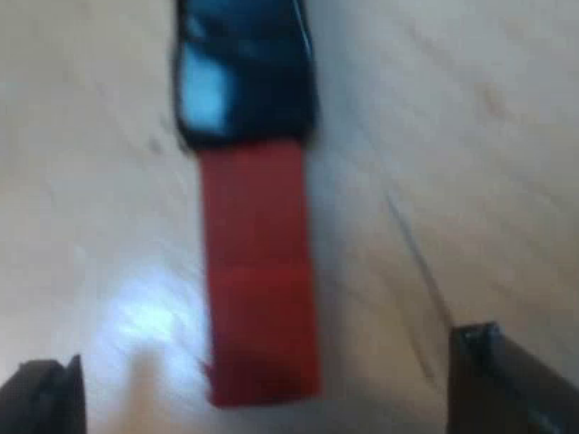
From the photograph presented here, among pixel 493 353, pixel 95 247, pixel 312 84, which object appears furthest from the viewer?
pixel 95 247

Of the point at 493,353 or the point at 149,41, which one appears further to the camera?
the point at 149,41

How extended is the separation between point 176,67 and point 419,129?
0.180ft

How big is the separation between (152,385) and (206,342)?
0.01 metres

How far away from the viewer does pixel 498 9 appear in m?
0.18

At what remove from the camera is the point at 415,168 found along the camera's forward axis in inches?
7.03

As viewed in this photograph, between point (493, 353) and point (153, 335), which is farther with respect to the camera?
point (153, 335)

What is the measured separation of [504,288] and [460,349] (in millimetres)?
67

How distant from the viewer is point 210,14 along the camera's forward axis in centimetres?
15.0

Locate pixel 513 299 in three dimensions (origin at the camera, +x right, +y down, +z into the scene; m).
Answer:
(0.045, 0.017, 0.178)

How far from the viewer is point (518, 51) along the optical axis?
0.596 feet

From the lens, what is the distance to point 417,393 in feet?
0.57

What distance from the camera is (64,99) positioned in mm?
175

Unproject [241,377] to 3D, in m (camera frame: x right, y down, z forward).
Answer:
(-0.009, 0.029, 0.158)

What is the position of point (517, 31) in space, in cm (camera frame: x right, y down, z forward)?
(4.7, -3.8, 18.2)

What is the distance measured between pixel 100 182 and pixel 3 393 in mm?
73

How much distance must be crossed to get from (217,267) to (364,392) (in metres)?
0.04

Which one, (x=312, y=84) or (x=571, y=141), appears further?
(x=571, y=141)

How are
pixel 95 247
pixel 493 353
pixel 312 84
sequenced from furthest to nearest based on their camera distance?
pixel 95 247
pixel 312 84
pixel 493 353

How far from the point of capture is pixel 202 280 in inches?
6.85

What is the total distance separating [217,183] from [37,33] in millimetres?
53

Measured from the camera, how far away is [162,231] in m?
0.17

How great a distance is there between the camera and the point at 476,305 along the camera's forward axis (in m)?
0.18
